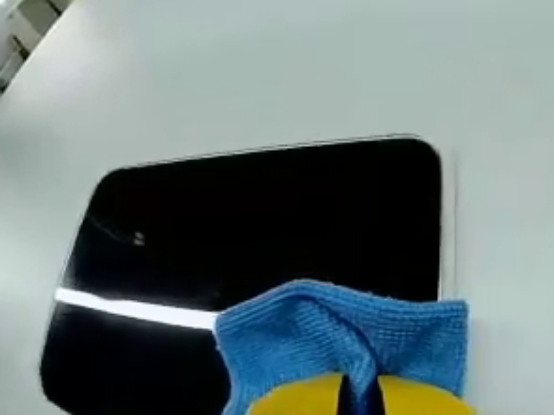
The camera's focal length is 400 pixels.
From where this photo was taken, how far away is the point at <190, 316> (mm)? Estimated at 173 millimeters.
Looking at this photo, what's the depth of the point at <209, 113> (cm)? 25.0 centimeters from the camera.
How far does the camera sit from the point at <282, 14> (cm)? 28.0 centimeters from the camera.
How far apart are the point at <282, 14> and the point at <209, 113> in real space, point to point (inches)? 4.1 inches
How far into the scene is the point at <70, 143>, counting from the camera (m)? Estimated at 0.338 meters.
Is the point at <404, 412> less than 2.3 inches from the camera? no
